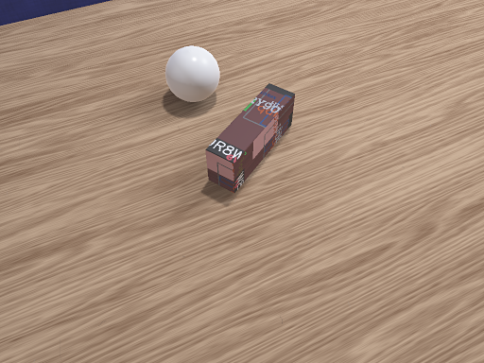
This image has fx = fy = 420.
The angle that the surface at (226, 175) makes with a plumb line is 0 degrees.
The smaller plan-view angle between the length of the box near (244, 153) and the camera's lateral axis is 57 degrees.
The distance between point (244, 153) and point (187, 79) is 131mm.
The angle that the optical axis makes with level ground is 52 degrees.
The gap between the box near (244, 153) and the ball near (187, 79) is 64mm.
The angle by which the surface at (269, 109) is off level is 0 degrees.
